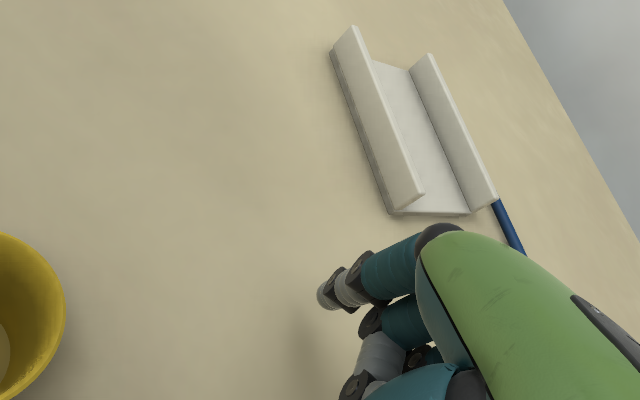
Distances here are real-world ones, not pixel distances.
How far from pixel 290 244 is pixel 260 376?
7.8cm

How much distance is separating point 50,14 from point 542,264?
0.432 meters

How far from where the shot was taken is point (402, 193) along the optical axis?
13.40 inches

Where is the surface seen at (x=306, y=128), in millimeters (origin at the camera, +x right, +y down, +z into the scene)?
(-9, -50, 344)

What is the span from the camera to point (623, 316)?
1.694 feet

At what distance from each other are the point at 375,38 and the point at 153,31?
0.782 ft

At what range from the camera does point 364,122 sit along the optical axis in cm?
37.0

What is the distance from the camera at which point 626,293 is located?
0.550 meters

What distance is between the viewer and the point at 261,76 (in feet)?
1.118

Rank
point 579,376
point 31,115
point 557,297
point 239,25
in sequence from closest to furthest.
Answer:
point 579,376 → point 557,297 → point 31,115 → point 239,25

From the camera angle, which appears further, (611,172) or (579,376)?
(611,172)

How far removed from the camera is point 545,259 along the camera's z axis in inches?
18.50

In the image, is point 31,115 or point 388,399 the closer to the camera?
point 388,399

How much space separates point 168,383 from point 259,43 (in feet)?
0.797

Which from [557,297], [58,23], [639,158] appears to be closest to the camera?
[557,297]

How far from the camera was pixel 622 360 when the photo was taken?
0.276 ft

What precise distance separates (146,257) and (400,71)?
12.18 inches

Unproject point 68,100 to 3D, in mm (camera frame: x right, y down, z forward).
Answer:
(-123, -48, 241)

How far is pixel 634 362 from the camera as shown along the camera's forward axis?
0.084m

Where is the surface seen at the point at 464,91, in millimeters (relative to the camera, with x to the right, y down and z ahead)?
(158, -119, 543)

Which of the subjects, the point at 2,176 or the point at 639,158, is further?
the point at 639,158

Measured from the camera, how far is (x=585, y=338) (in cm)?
8.8

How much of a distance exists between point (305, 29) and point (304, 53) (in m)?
0.030
